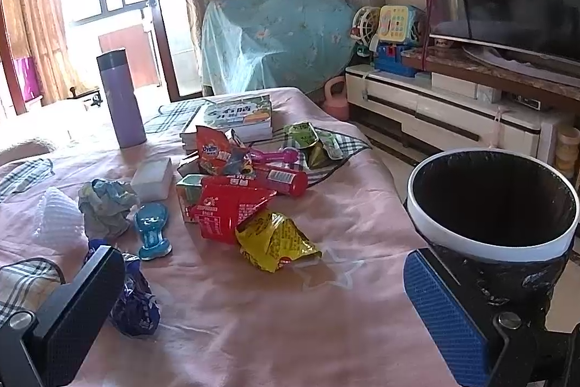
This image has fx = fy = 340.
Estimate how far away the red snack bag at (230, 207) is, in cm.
33.5
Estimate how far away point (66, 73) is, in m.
3.36
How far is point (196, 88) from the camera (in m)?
2.79
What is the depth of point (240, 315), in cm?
24.3
